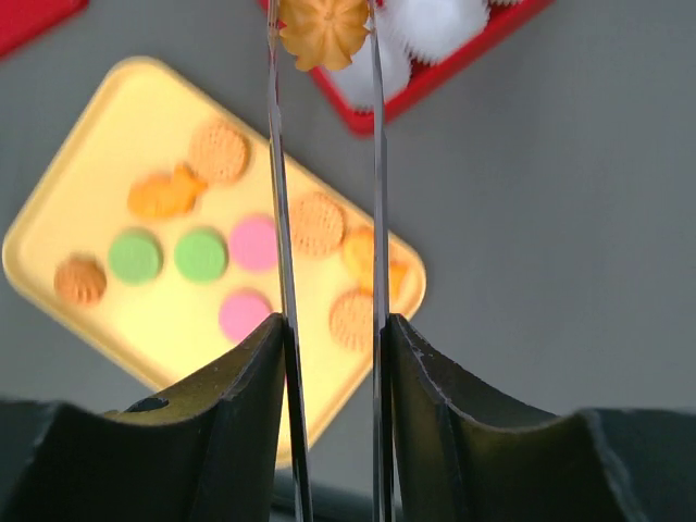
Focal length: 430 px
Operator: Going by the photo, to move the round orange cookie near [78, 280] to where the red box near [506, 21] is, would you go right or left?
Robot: right
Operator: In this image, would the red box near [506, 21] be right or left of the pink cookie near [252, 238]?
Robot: right
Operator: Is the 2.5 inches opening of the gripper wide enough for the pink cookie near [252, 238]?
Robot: yes
